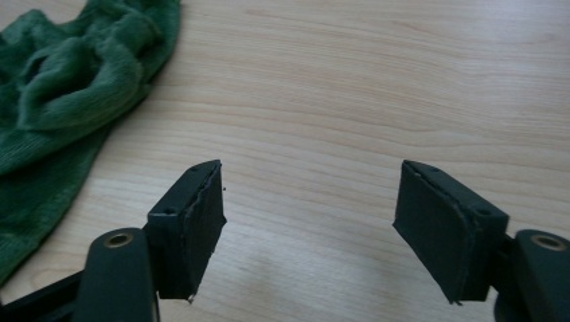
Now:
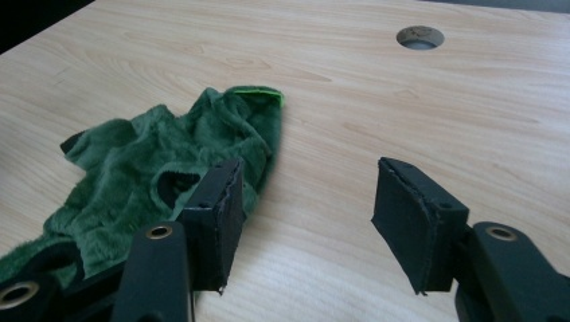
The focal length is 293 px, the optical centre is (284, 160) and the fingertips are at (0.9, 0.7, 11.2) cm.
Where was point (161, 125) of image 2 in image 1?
[37, 29]
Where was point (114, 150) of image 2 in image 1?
out of view
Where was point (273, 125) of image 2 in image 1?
[168, 14]
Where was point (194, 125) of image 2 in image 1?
[82, 30]
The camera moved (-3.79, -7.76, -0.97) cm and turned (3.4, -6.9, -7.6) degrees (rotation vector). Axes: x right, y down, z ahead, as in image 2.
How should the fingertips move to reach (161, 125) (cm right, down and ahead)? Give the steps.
Match in image 1: (37, 29)
Lens distortion: small
Corrected for the turn = (37, 29) rotated by (-3.4, 6.9, 7.6) degrees = (113, 33)
Shift in y = 33 - 125 = -92 px
Pixels from centre = 33 - 160 = -127 px
Depth = (focal length × move down - pixels from centre × move ahead) / shift = (293 × (-7.76) - (-127) × (-0.97)) / (-92) = (-2273.68 - 123.19) / (-92) = -2396.87 / (-92) = 26.1 cm
Right of the camera = (x - centre x) × depth / focal length = (161 - 284) × 26.1 / 293 = -11.0 cm
Down from the camera = (y - centre y) × depth / focal length = (125 - 160) × 26.1 / 293 = -3.1 cm
Offset = (right, down, depth) - fingertips = (-11.0, -3.1, 26.1) - (0.9, 0.7, 11.2) = (-11.9, -3.8, 14.9) cm
Between the fingers? no
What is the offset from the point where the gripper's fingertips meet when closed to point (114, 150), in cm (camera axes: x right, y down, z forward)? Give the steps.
Match in image 1: out of view, so can't triangulate
Estimated depth ≈ 23.3 cm
Right of the camera = (x - centre x) × depth / focal length = (114 - 284) × 23.3 / 293 = -13.5 cm
Down from the camera = (y - centre y) × depth / focal length = (150 - 160) × 23.3 / 293 = -0.8 cm
Offset = (right, down, depth) - fingertips = (-13.5, -0.8, 23.3) - (0.9, 0.7, 11.2) = (-14.4, -1.5, 12.1) cm
Between the fingers? no
